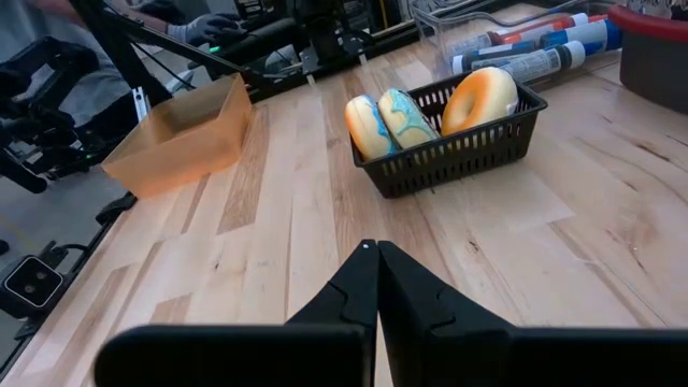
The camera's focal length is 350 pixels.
The distance between the camera and the spot at (397, 65) comes out to 23.5 inches.
The spot at (247, 163) sits 19.3 inches from the camera.
The depth of the spot at (253, 90) is 27.6 inches.
The range from the camera to the spot at (399, 27) is 27.8 inches.
The spot at (307, 243) has a depth from the camera of 12.4 inches.
